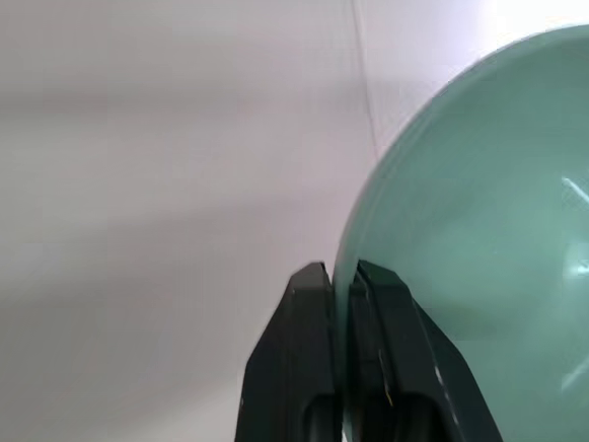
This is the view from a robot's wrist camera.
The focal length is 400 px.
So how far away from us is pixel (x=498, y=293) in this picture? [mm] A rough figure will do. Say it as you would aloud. one hundred nineteen millimetres
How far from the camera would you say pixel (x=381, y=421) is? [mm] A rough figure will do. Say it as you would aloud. sixty-two millimetres
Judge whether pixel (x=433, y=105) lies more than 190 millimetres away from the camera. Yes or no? no
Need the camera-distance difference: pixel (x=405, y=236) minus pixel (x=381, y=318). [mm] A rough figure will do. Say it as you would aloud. thirty-three millimetres
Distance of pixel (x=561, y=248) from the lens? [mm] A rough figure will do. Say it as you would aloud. one hundred twenty-three millimetres
